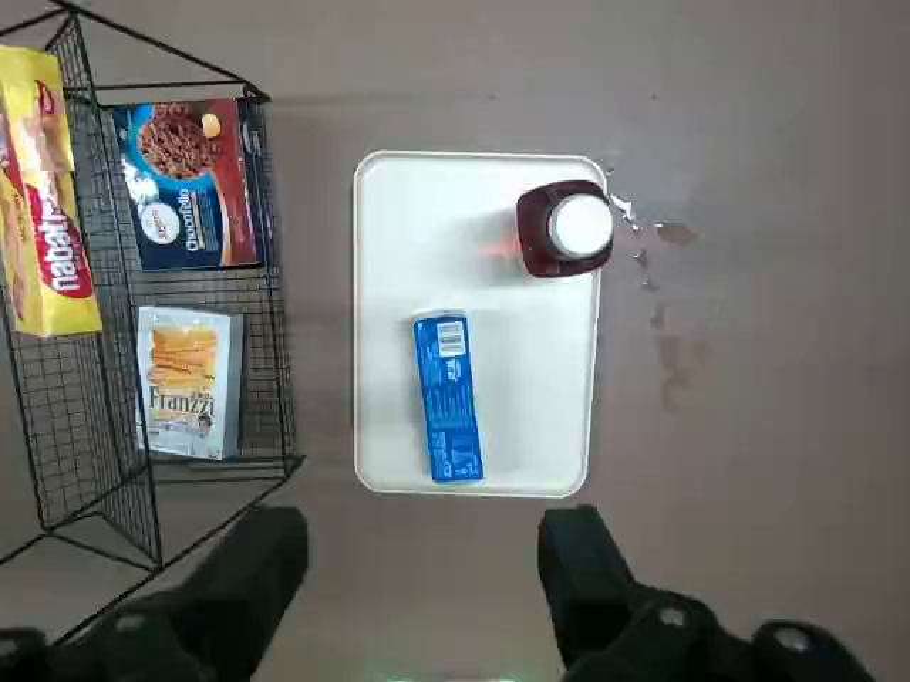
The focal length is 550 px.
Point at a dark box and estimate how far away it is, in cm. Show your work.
Location: (189, 186)
Edge pixels: (178, 103), (197, 268)
Span in the image = √((197 - 178)² + (268 - 103)²) = 166 px
Physical span ≈ 15.5 cm
Distance = focal length · physical span / span in the image = 550 · 15.5 / 166 = 51.4 cm
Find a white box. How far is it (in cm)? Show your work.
Location: (192, 381)
Edge pixels: (184, 455), (190, 309)
Span in the image = √((190 - 184)² + (455 - 309)²) = 146 px
Physical span ≈ 15.8 cm
Distance = focal length · physical span / span in the image = 550 · 15.8 / 146 = 59.5 cm
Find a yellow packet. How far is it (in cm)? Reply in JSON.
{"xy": [43, 199], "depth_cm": 37.9}
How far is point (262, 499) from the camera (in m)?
0.643
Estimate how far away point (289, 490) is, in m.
0.647
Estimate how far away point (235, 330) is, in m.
0.583
